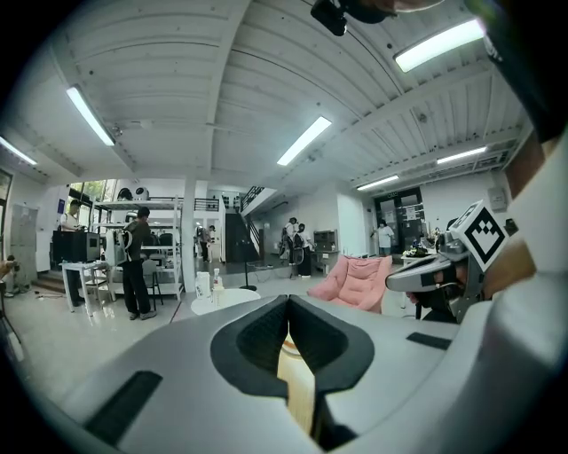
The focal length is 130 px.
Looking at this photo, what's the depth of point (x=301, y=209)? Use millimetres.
4608 millimetres
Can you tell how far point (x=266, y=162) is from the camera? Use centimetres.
294.3 centimetres
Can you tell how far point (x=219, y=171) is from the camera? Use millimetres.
3014 millimetres
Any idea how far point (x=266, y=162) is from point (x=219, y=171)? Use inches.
47.4 inches
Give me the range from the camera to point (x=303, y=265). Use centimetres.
358.8 centimetres
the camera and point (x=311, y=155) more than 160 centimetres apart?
yes
